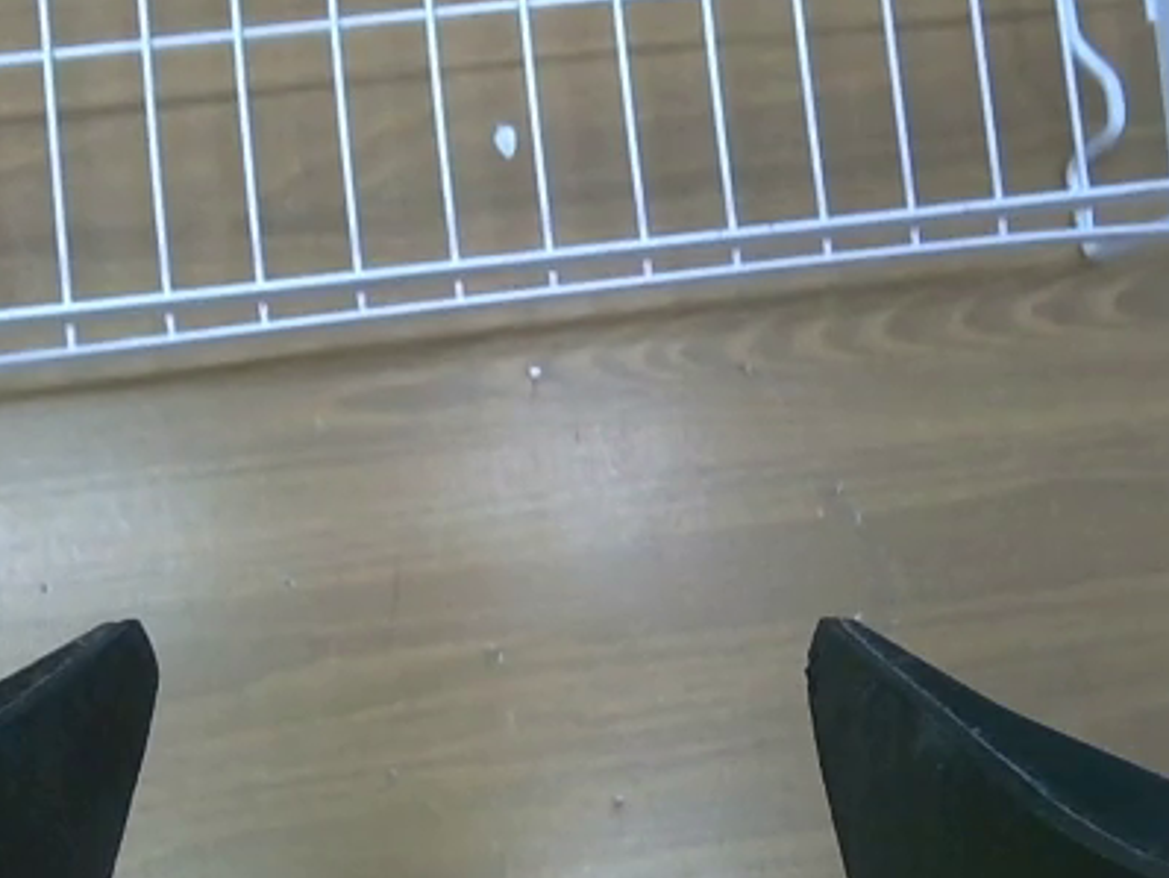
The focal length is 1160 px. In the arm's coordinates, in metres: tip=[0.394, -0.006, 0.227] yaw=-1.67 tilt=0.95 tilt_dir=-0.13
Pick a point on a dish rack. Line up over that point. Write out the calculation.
Dish rack: pixel (215, 63)
Where the gripper would land: (467, 614)
Error right in the picture ≈ -0.079 m
Error up in the picture ≈ 0.174 m
Picture right, in the arm's axes = (cos(yaw), sin(yaw)) = (cos(-1.67), sin(-1.67)) = (-0.099, -0.995)
Picture up, in the arm's axes = (-sin(yaw), cos(yaw)) = (0.995, -0.099)
Move = error right · picture right + error up · picture up = -0.079 · (-0.099, -0.995) + 0.174 · (0.995, -0.099) = (0.181, 0.061) m
Target = tip + move = (0.394, -0.006) + (0.181, 0.061) = (0.575, 0.055) m
Distance to move = √(0.181² + 0.061²) = 0.191 m
Lined up before the move (within 0.02 m)? 0.191 ≥ 0.02, so no
